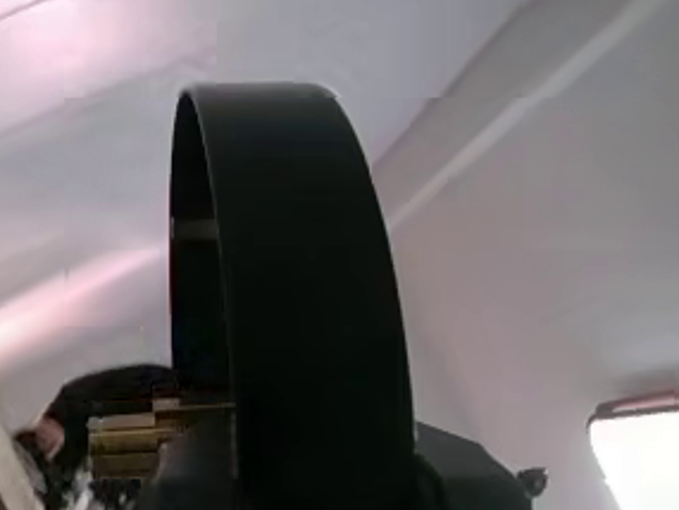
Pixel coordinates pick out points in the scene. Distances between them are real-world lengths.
- the spot at pixel column 282, row 303–the spot at pixel column 279, row 504 distance: 0.7 in
- the spot at pixel column 279, row 504 range from camera: 3.0 in
- depth reading for the spot at pixel column 391, row 427: 3.2 in
- depth of the spot at pixel column 294, row 392: 3.1 in
- the spot at pixel column 334, row 475 depth estimate: 3.1 in
